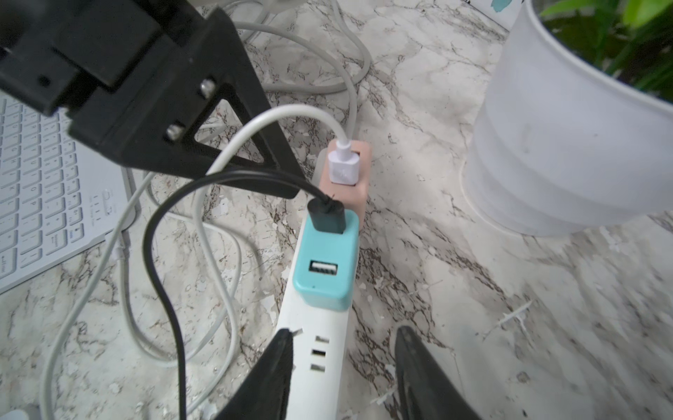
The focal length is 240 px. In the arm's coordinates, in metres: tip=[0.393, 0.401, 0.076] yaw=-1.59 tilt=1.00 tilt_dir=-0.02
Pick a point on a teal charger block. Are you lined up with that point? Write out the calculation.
Teal charger block: at (323, 279)
Spot straight below the gripper: (339, 347)
Offset right in the picture ≈ -0.006 m
Offset up in the picture ≈ 0.022 m
Picture right, in the arm's axes = (cos(yaw), sin(yaw)) = (cos(-1.59), sin(-1.59)) = (-0.019, -1.000)
Picture up, in the arm's axes = (-sin(yaw), cos(yaw)) = (1.000, -0.019)
Move = offset right · picture right + offset up · picture up = -0.006 · (-0.019, -1.000) + 0.022 · (1.000, -0.019) = (0.022, 0.006) m
New position = tip + move = (0.393, 0.401) + (0.022, 0.006) = (0.415, 0.407) m
Length of the move = √(0.022² + 0.006²) = 0.023 m
Lined up (within 0.02 m)? 0.023 ≥ 0.02, so no
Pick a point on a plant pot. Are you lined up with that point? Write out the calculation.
Plant pot: at (569, 167)
Spot straight below the gripper: (339, 347)
Offset right in the picture ≈ 0.109 m
Offset up in the picture ≈ 0.069 m
Picture right, in the arm's axes = (cos(yaw), sin(yaw)) = (cos(-1.59), sin(-1.59)) = (-0.019, -1.000)
Picture up, in the arm's axes = (-sin(yaw), cos(yaw)) = (1.000, -0.019)
Move = offset right · picture right + offset up · picture up = 0.109 · (-0.019, -1.000) + 0.069 · (1.000, -0.019) = (0.067, -0.110) m
New position = tip + move = (0.393, 0.401) + (0.067, -0.110) = (0.460, 0.291) m
Length of the move = √(0.067² + (-0.110)²) = 0.129 m
Lined up (within 0.02 m)? 0.129 ≥ 0.02, so no
